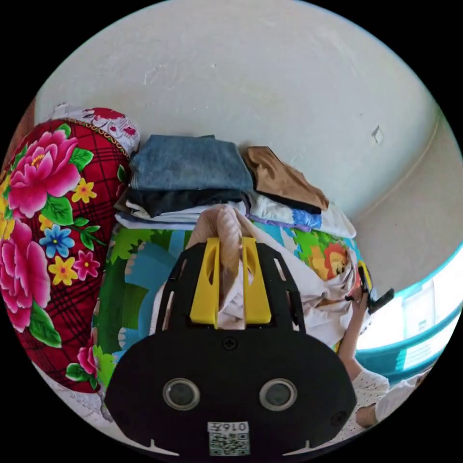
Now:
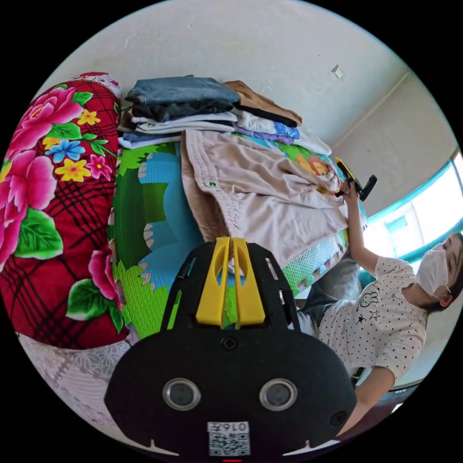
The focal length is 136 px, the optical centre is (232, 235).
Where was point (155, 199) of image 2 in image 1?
[133, 305]
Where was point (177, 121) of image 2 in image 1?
[174, 213]
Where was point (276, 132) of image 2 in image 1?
[294, 222]
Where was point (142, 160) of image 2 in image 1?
[134, 250]
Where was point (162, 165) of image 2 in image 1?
[150, 263]
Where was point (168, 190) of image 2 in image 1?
[146, 298]
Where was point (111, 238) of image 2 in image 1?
[95, 326]
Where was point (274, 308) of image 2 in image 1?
on the gripper
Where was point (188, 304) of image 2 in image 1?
on the gripper
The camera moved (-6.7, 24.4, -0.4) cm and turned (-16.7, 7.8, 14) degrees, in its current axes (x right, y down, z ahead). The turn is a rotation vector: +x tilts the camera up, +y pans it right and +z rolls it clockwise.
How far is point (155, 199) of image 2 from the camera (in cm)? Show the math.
Match in image 1: (133, 305)
Lens distortion: too large to triangulate
Depth: about 28.5 cm
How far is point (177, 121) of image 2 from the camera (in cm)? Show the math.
Match in image 1: (174, 213)
Lens distortion: too large to triangulate
Depth: about 31.6 cm
